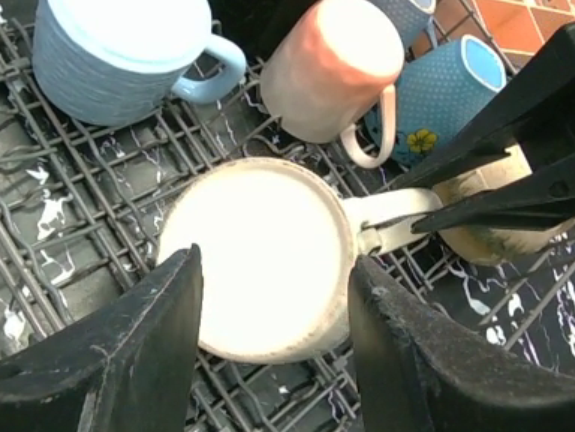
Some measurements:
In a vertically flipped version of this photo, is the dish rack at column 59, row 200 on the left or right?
left
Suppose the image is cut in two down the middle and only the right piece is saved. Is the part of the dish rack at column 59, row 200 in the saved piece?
no
